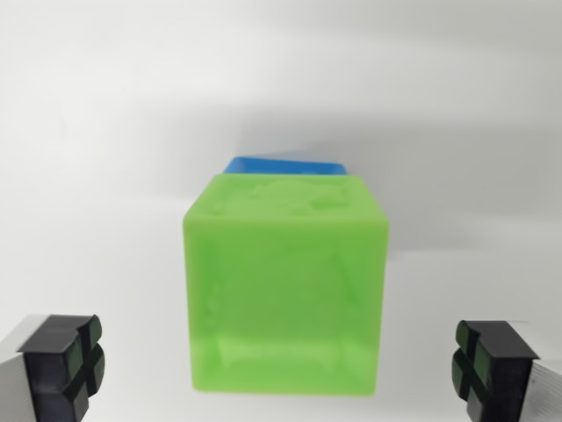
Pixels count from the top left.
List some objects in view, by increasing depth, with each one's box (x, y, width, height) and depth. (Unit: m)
green cube: [184, 174, 204, 221], 0.119 m
blue block: [224, 156, 124, 19], 0.201 m

